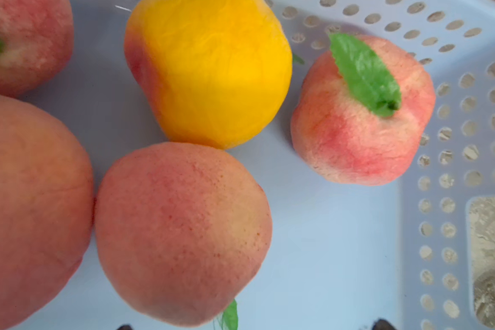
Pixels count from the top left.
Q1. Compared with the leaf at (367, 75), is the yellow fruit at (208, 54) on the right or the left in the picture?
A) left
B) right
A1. A

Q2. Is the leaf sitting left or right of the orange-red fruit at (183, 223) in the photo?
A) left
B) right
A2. B

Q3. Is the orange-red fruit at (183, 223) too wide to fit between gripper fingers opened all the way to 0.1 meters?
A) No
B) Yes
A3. A

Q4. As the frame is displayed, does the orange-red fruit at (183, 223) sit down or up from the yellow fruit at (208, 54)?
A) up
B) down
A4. B

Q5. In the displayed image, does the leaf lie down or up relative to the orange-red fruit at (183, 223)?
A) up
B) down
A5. A

